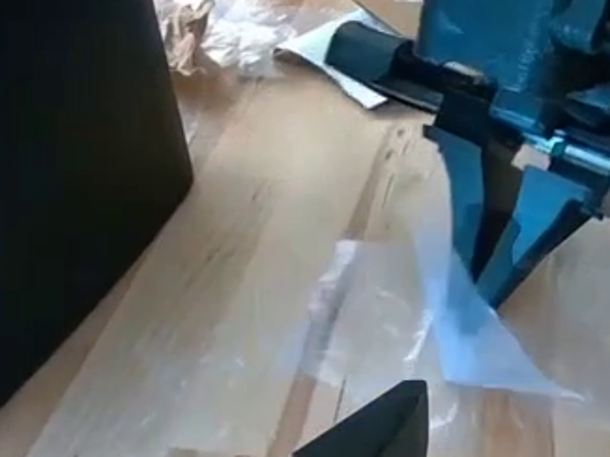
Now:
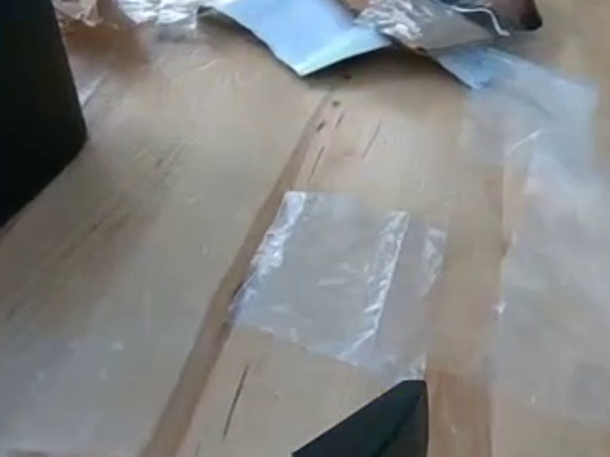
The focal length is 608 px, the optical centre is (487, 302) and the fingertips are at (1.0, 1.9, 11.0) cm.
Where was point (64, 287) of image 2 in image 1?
[192, 310]
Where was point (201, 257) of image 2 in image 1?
[296, 279]
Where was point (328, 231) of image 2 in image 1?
[399, 251]
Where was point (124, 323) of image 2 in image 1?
[242, 339]
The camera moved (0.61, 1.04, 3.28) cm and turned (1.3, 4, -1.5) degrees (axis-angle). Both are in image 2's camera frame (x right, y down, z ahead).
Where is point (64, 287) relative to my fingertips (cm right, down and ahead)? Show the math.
In image 1: (192, 310)
Lens distortion: small
Without the rotation = (192, 310) rotated by (-1.3, -4, 1.5) degrees = (137, 316)
Parallax in x = 137 - 64 = 73 px
Pixels from centre = 137 - 487 = -350 px
Depth = (focal length * move right - pixels from centre * move ahead) / parallax = (608 * 0.61 - (-350) * 3.28) / 73 = (370.88 - (-1148)) / 73 = 1518.88 / 73 = 20.8 cm
Right of the camera = (x - centre x) * depth / focal length = (64 - 487) * 20.8 / 608 = -14.5 cm
Down from the camera = (y - centre y) * depth / focal length = (287 - 302) * 20.8 / 608 = -0.5 cm
Offset = (right, down, depth) - fingertips = (-14.5, -0.5, 20.8) - (1.0, 1.9, 11.0) = (-15.5, -2.4, 9.8) cm
Is that point where the fingertips would close? no
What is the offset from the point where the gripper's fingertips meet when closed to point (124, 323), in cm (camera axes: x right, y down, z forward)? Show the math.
In image 1: (242, 339)
Lens distortion: small
Without the rotation = (242, 339) rotated by (-1.3, -4, 1.5) degrees = (190, 347)
Parallax in x = 190 - 124 = 66 px
Pixels from centre = 190 - 487 = -297 px
Depth = (focal length * move right - pixels from centre * move ahead) / parallax = (608 * 0.61 - (-297) * 3.28) / 66 = (370.88 - (-974.16)) / 66 = 1345.04 / 66 = 20.4 cm
Right of the camera = (x - centre x) * depth / focal length = (124 - 487) * 20.4 / 608 = -12.2 cm
Down from the camera = (y - centre y) * depth / focal length = (323 - 302) * 20.4 / 608 = 0.7 cm
Offset = (right, down, depth) - fingertips = (-12.2, 0.7, 20.4) - (1.0, 1.9, 11.0) = (-13.2, -1.2, 9.4) cm
Is that point where the fingertips would close? no
